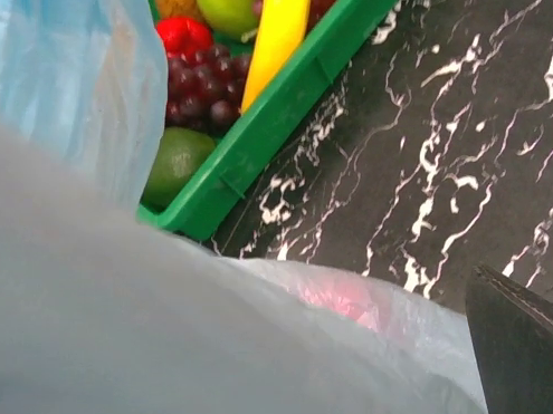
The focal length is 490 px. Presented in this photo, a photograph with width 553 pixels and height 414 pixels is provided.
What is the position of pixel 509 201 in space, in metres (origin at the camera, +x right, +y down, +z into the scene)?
(0.159, -0.004, 0.314)

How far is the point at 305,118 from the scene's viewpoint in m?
0.423

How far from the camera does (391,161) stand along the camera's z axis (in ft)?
1.206

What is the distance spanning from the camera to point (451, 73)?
1.250ft

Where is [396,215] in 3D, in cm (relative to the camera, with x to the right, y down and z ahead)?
(8.7, 0.7, 34.6)

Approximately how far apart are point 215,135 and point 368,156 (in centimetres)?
13.6

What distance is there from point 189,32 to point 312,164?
18.0cm

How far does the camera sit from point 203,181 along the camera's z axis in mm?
355

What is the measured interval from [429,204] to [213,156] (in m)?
0.159

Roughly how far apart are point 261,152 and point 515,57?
0.708ft

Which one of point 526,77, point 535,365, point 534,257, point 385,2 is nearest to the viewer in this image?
point 535,365

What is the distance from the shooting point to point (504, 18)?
0.384 metres

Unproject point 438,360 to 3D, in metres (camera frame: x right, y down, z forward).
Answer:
(0.093, 0.089, 0.268)

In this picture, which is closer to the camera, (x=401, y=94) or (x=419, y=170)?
(x=419, y=170)

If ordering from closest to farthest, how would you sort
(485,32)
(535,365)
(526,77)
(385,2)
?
1. (535,365)
2. (526,77)
3. (485,32)
4. (385,2)

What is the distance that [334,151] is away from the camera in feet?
1.294

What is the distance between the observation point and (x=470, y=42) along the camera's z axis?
1.269ft

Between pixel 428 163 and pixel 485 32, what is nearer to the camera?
pixel 428 163

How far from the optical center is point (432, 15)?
0.418 m

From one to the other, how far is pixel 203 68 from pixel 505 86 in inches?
9.84

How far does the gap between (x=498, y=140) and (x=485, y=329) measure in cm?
25.7

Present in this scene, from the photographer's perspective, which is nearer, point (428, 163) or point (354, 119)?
point (428, 163)

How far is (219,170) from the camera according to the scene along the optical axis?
0.363 meters
